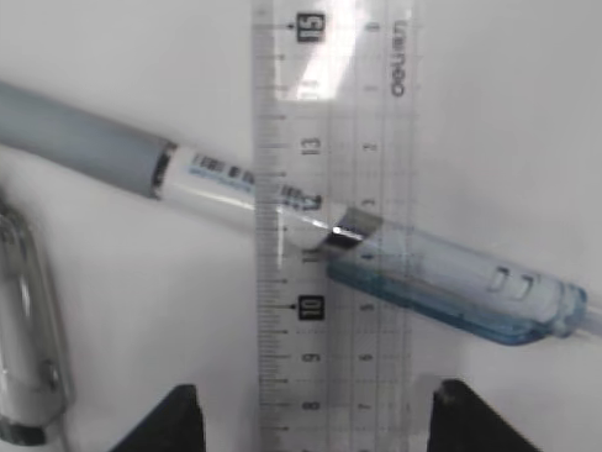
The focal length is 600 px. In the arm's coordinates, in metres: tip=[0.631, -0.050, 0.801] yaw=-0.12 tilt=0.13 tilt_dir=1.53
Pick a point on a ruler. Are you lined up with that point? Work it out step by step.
Ruler: at (334, 61)
Going straight down, the gripper lands at: (313, 392)
Offset right in the image ≈ 0.004 m
Offset up in the image ≈ 0.065 m
Image right, in the arm's axes = (cos(yaw), sin(yaw)) = (cos(-0.12), sin(-0.12)) = (0.993, -0.120)
Image up, in the arm's axes = (-sin(yaw), cos(yaw)) = (0.120, 0.993)
Move = offset right × image right + offset up × image up = 0.004 × (0.993, -0.120) + 0.065 × (0.120, 0.993) = (0.012, 0.064) m
Goal = tip + move = (0.631, -0.050) + (0.012, 0.064) = (0.643, 0.014) m
Distance to move = √(0.012² + 0.064²) = 0.065 m
Lined up (within 0.02 m)? 0.065 ≥ 0.02, so no
